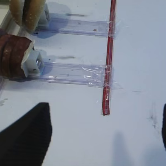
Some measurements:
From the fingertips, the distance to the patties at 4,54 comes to 0.219 meters.
